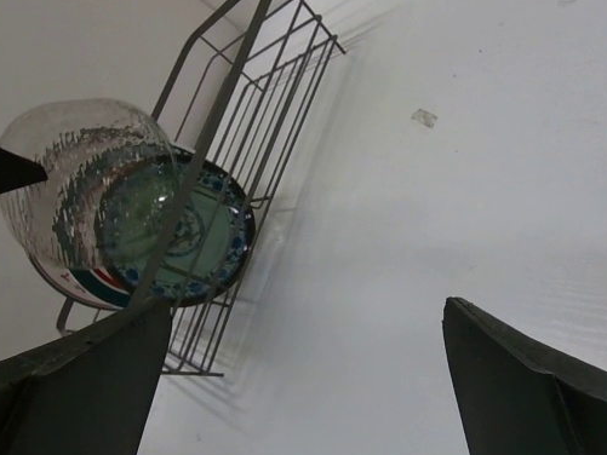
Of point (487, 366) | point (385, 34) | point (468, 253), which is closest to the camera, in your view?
point (487, 366)

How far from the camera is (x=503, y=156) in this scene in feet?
0.936

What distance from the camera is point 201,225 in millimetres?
484

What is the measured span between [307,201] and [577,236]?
0.262 meters

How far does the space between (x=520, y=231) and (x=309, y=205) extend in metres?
0.224

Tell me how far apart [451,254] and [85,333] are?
225mm

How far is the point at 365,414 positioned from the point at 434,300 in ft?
0.267

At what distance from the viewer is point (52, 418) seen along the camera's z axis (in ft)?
0.282

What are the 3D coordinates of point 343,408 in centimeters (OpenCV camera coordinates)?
(2.6, 11.7, 30.1)

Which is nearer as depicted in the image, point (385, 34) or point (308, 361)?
point (308, 361)

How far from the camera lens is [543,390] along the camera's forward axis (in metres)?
0.078

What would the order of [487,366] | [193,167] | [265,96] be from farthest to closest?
[265,96], [193,167], [487,366]

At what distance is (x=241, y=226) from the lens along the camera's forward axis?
0.489 meters

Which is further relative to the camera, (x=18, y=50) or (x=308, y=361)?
(x=18, y=50)

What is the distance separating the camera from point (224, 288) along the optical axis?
0.474 metres

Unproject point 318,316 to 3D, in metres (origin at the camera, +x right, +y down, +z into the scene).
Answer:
(0.011, 0.068, 0.363)

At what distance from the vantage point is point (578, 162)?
0.797ft

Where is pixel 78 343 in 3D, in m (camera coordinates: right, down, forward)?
(-0.048, 0.025, 0.102)

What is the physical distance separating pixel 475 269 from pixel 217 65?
735mm

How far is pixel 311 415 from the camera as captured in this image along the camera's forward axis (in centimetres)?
32.1

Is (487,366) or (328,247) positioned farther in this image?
(328,247)

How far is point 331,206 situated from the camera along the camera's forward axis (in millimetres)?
415

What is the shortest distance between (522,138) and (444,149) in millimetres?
61
